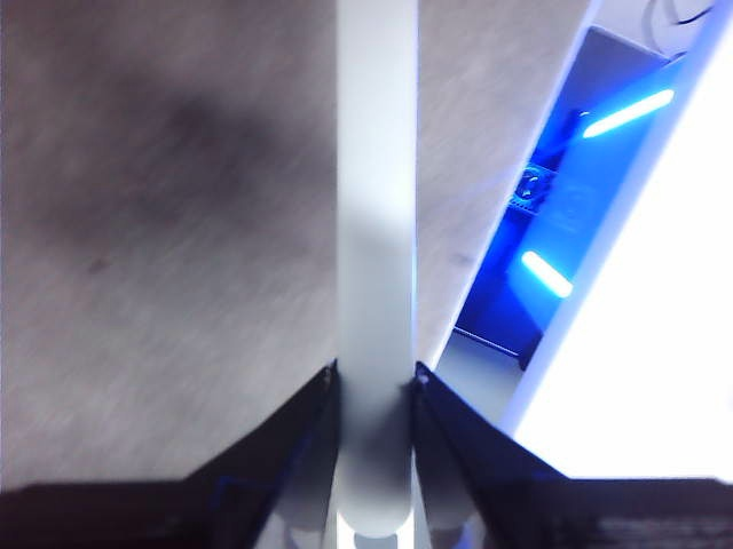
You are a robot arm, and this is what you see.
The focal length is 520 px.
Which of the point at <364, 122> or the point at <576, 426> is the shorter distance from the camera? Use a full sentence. Of the point at <364, 122> and the point at <576, 426>, the shallower in depth is the point at <364, 122>.
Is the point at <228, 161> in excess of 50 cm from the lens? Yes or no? no
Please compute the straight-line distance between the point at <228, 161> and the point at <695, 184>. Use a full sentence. The point at <695, 184> lies at a distance from the point at <228, 161> of about 19.4 cm.
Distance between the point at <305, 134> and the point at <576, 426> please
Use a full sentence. In the real scene, the point at <305, 134> and the point at <576, 426> are separated by 17.9 cm, point to point.
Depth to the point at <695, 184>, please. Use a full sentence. The camera sees the point at <695, 184> at a depth of 21.7 cm.
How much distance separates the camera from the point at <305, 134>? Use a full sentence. The distance between the lens and the point at <305, 134> is 21.4 cm.
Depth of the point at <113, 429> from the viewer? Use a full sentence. The z-distance from the camera to the point at <113, 429> is 24.2 cm.
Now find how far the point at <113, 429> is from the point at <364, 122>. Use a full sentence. The Euclidean distance from the point at <364, 122> to the point at <113, 429> measures 20.6 cm.
